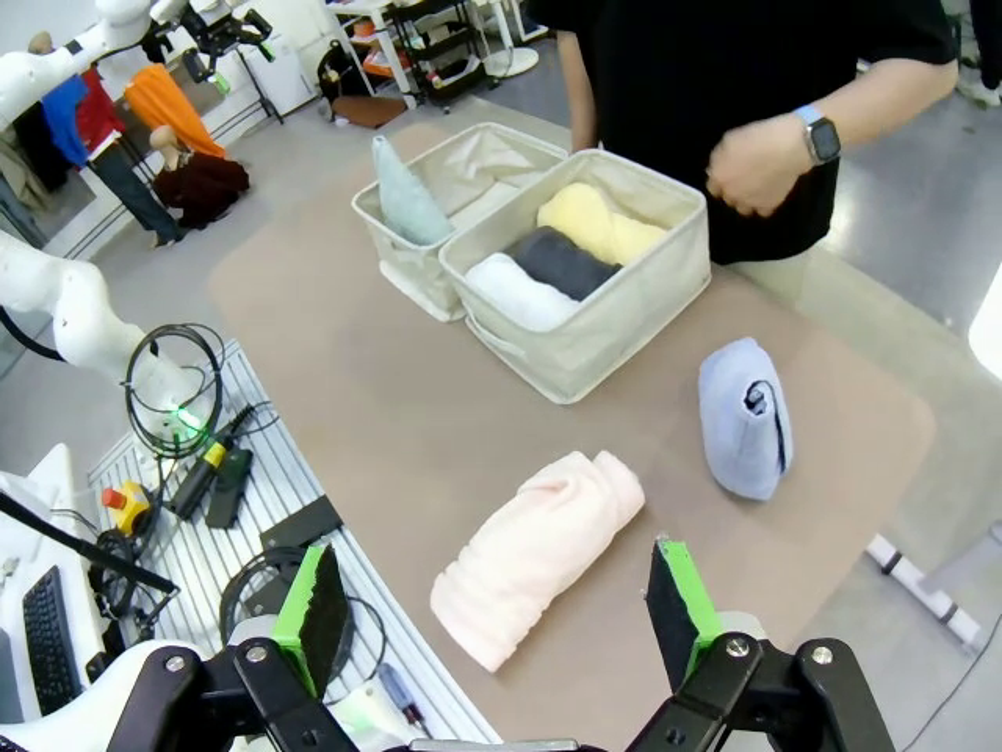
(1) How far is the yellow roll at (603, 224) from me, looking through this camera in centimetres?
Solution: roughly 70.2 centimeters
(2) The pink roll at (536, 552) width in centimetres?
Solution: roughly 10.2 centimeters
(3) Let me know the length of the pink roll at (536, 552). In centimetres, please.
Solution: roughly 23.6 centimeters
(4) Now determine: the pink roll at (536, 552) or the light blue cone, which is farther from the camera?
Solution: the pink roll
